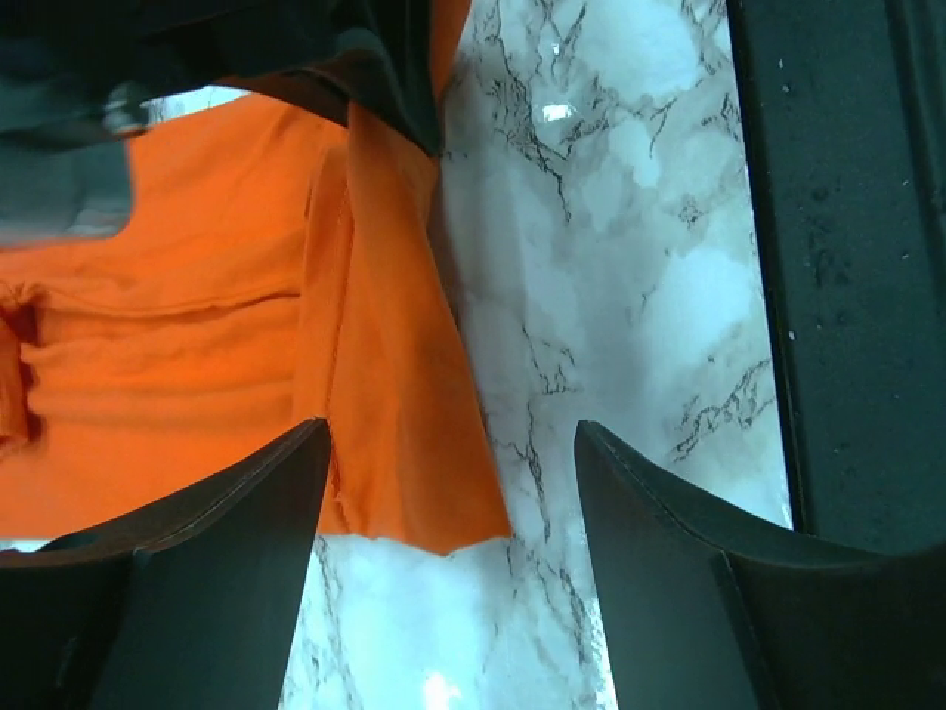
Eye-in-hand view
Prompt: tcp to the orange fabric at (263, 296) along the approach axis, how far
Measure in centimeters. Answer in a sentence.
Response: Counting only the direction the gripper points, the orange fabric is ahead of the jaw tips by 10.1 cm.

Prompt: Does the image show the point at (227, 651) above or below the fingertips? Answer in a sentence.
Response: In the image, the point at (227, 651) is below the fingertips.

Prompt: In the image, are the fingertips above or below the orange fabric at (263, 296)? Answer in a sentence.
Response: The fingertips appear below the orange fabric at (263, 296) in the image.

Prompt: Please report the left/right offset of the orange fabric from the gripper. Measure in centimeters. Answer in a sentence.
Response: The horizontal offset in the image from the tool tip to the orange fabric is 8.6 cm to the left.

